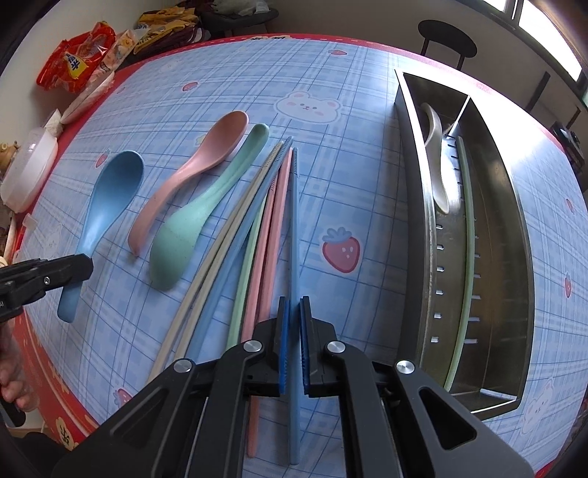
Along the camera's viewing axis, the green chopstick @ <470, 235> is 13.2 cm out.
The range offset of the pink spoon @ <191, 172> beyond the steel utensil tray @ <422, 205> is 5.1 cm.
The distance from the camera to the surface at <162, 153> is 19.3 cm.
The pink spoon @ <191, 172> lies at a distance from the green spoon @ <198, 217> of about 4.4 cm.
